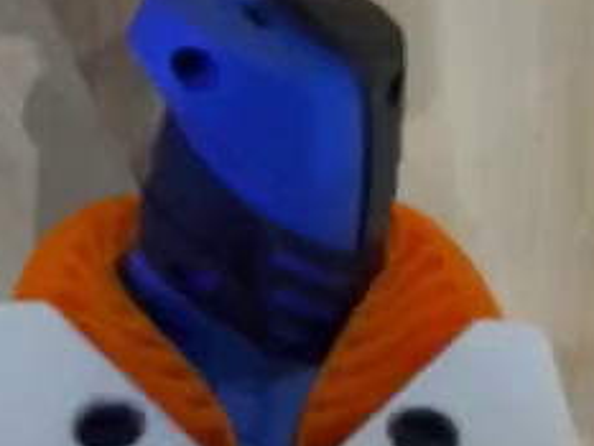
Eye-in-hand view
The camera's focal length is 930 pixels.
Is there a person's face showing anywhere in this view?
No, there's no face in view.

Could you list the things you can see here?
A blue and black object, a gripper with orange fingers and white mounts, and a pale surface behind them.

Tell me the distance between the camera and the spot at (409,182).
about 11.6in

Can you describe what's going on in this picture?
A blue and black object with a dark hole near its top sits between two ridged orange gripper fingers attached to white parts. Behind it is a pale, wood-like surface, and the whole view is rather blurry.

